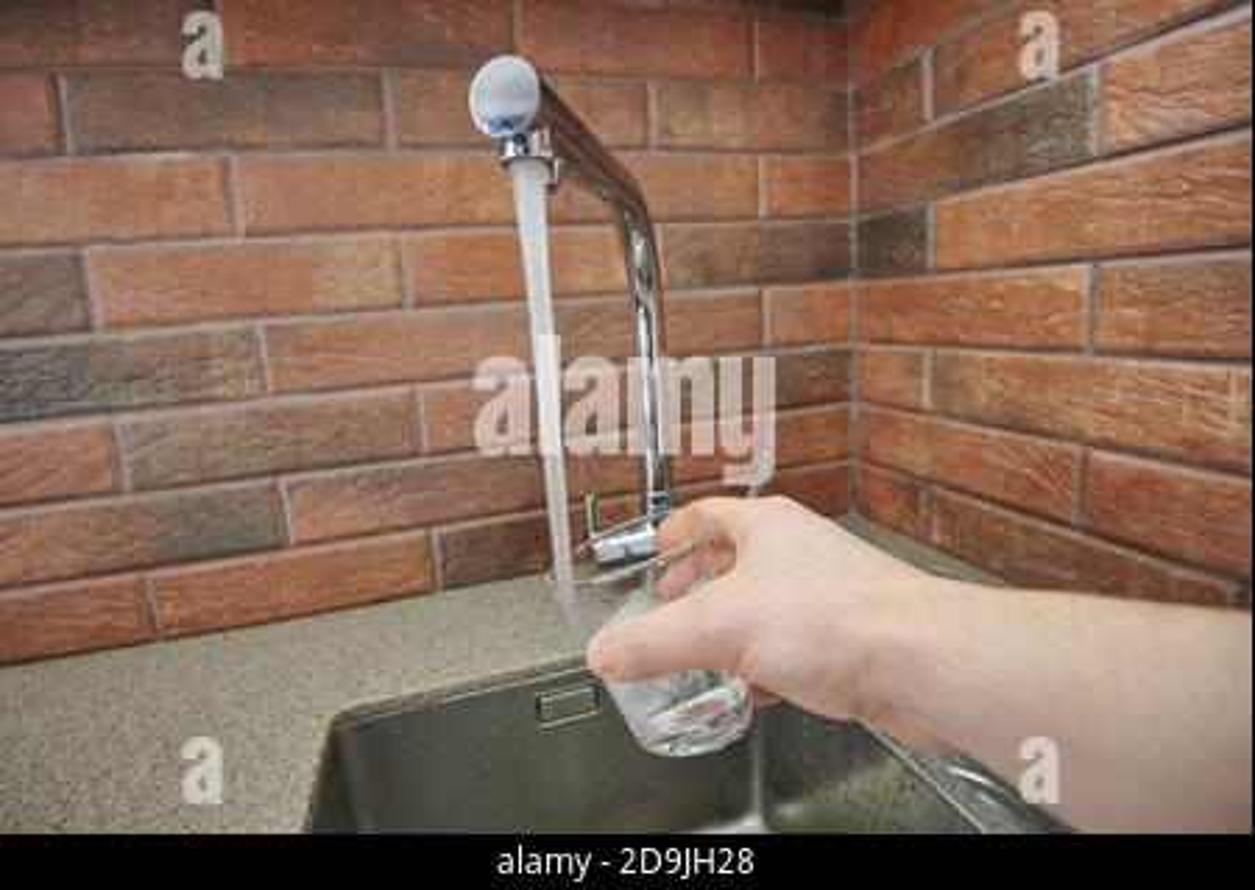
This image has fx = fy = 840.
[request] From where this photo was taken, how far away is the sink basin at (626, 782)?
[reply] 19.3 inches
